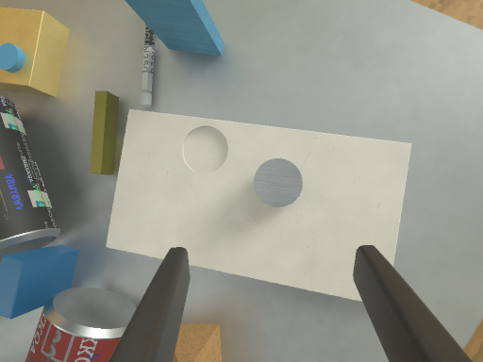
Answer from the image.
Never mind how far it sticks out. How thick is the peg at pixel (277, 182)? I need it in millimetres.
32 mm.
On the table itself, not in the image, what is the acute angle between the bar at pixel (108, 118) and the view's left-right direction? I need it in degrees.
87 degrees.
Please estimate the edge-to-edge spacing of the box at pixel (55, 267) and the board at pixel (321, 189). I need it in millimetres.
29 mm.
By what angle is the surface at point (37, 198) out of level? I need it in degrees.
89 degrees.
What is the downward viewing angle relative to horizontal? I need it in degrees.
79 degrees.
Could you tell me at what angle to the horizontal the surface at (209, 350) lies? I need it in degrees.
90 degrees.
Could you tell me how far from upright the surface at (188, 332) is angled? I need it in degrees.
0 degrees.
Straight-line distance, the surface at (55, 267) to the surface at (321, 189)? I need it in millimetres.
208 mm.
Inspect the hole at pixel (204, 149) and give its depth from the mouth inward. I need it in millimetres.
4 mm.
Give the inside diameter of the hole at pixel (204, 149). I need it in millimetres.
37 mm.
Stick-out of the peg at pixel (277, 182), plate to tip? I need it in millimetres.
24 mm.
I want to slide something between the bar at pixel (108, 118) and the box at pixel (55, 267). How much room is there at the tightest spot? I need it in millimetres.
66 mm.
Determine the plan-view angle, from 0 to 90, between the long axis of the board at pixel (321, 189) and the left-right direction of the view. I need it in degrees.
9 degrees.
